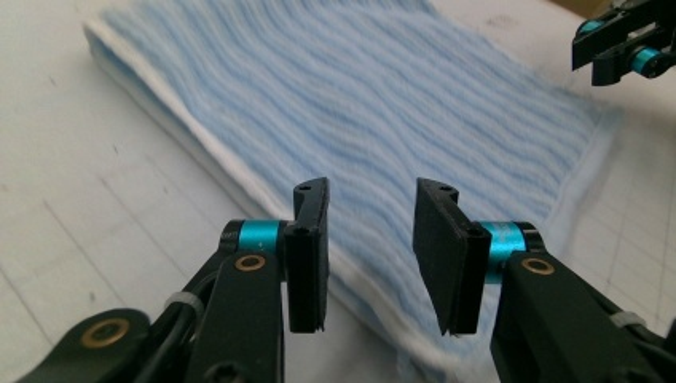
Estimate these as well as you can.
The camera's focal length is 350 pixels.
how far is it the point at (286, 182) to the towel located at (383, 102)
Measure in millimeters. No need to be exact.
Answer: 93
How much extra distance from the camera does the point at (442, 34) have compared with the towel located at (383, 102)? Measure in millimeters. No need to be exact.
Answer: 88
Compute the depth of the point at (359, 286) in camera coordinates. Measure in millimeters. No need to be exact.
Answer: 136
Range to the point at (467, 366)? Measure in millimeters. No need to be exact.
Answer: 127
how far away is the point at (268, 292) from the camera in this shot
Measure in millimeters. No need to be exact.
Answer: 62
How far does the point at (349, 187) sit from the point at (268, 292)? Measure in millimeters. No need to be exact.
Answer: 109
